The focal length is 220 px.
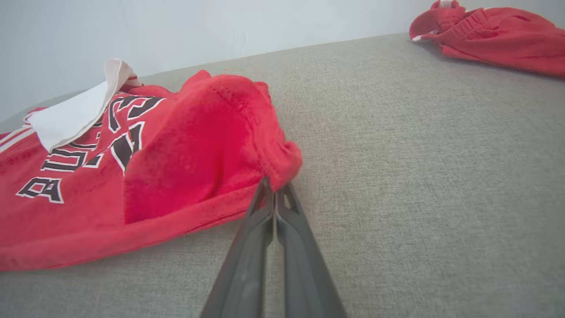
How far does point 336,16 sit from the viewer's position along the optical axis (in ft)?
1.614

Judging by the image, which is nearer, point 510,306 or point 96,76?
point 510,306

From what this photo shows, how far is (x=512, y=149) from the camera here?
0.147m

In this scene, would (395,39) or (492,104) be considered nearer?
(492,104)

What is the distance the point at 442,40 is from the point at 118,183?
0.362 meters

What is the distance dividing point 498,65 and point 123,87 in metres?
0.424

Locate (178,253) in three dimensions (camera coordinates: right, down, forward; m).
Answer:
(-0.065, 0.048, 0.134)

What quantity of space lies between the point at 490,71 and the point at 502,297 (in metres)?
0.232

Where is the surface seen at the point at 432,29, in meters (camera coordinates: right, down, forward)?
(0.200, -0.195, 0.279)

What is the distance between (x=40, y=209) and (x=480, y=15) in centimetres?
44.6

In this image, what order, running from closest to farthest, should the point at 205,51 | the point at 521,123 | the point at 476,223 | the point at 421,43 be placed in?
the point at 476,223 < the point at 521,123 < the point at 421,43 < the point at 205,51

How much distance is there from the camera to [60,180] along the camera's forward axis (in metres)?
0.182

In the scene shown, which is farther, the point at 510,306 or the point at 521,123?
the point at 521,123

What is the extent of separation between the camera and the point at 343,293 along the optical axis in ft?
0.358

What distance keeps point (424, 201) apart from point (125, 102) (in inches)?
10.84

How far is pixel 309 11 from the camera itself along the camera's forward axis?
1.607ft

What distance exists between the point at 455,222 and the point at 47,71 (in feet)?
3.199

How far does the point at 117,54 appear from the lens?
565 mm

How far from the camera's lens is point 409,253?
0.381 ft

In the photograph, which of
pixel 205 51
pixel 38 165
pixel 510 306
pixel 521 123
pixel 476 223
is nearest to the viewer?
pixel 510 306

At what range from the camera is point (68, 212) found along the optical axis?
0.557 feet

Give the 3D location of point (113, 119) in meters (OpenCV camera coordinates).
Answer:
(-0.170, -0.056, 0.213)

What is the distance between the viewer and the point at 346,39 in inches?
20.61
